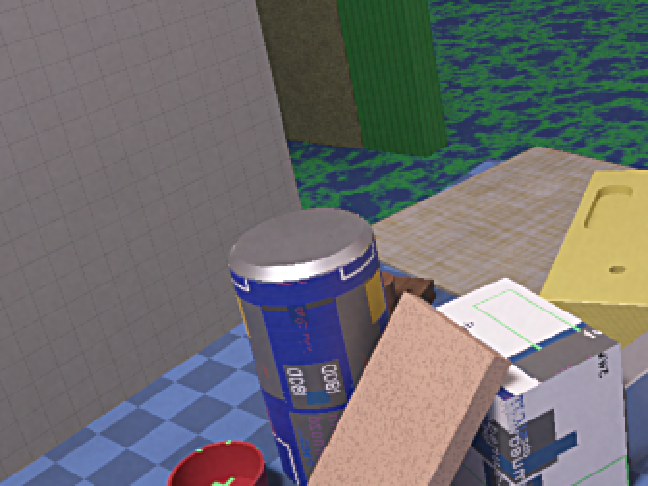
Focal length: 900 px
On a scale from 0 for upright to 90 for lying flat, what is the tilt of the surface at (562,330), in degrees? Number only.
90

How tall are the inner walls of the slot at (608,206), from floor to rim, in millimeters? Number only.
6

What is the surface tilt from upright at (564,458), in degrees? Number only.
0

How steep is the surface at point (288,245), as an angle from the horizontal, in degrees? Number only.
0

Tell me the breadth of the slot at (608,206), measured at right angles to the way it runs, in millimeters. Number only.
22

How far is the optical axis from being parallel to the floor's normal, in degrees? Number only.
65

